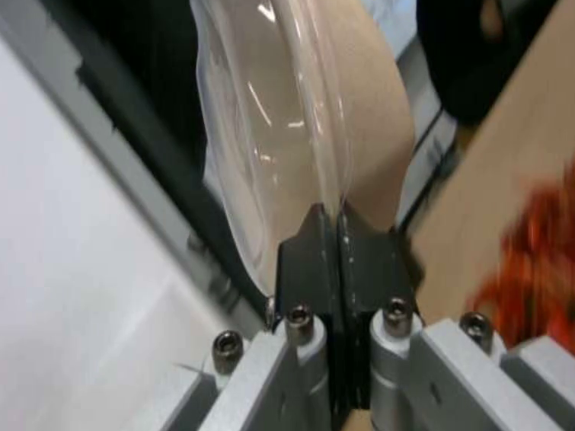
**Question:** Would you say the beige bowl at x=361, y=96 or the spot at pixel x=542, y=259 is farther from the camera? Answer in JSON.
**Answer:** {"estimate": "spot at pixel x=542, y=259"}

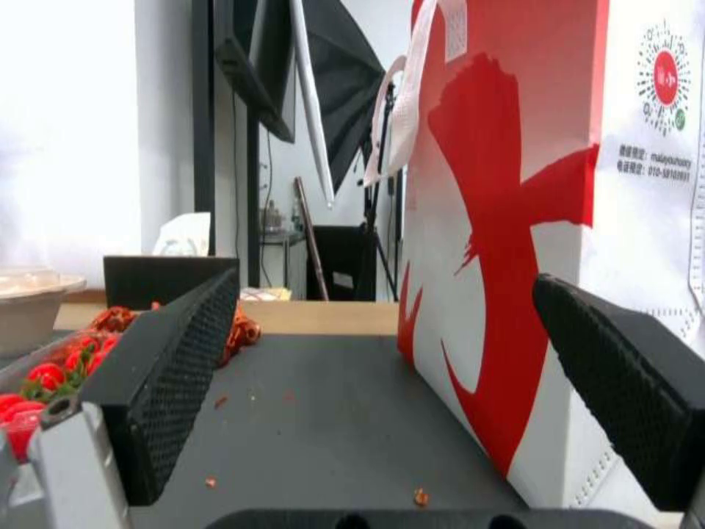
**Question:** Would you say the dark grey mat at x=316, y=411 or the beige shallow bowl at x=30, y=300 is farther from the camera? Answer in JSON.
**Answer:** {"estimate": "beige shallow bowl"}

